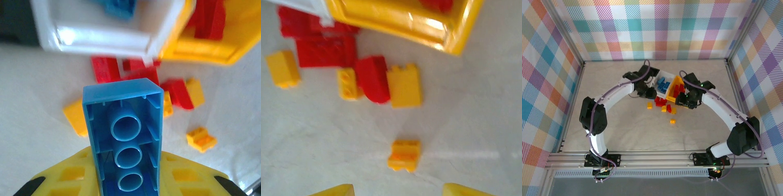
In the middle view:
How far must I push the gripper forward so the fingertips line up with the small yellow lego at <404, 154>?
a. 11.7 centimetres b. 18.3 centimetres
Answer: a. 11.7 centimetres
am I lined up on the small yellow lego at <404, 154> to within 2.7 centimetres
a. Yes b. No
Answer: b. No
